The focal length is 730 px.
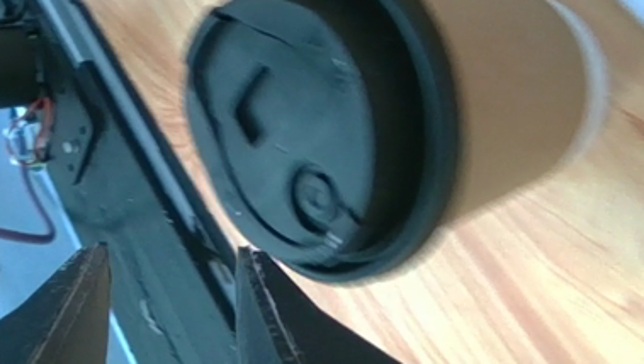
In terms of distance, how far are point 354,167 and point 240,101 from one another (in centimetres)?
4.2

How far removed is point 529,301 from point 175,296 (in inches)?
9.60

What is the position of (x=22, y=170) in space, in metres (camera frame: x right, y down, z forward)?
(-0.258, -0.009, 0.598)

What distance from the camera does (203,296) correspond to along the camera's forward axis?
42.9cm

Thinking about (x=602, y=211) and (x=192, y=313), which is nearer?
(x=602, y=211)

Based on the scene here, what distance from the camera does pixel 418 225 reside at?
178mm

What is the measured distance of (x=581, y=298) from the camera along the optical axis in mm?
258

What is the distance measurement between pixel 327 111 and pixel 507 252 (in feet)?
0.409

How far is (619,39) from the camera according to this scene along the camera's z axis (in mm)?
235

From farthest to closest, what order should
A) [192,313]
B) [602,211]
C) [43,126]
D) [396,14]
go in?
[43,126] → [192,313] → [602,211] → [396,14]

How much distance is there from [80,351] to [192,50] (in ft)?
0.424

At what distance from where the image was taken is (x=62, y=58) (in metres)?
0.507

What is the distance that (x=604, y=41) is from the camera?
0.238 metres

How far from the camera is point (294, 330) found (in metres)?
0.098

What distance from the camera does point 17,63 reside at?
507mm

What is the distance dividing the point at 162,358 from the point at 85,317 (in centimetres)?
39.0

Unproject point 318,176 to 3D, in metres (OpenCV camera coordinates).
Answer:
(-0.002, -0.001, 0.183)

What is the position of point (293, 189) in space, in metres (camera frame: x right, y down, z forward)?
(-0.008, 0.002, 0.191)

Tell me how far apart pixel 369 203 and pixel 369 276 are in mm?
22

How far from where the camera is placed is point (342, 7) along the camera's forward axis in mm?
173

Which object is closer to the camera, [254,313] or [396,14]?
[254,313]

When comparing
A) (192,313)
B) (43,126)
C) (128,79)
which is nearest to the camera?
(192,313)
